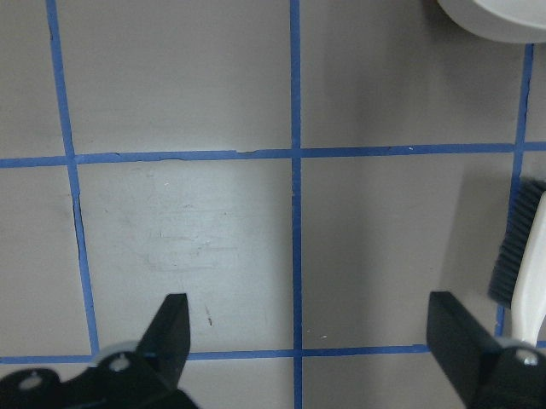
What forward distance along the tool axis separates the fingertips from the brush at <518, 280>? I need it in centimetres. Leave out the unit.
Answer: 24.4
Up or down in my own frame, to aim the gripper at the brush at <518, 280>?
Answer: down
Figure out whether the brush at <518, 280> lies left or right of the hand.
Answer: right
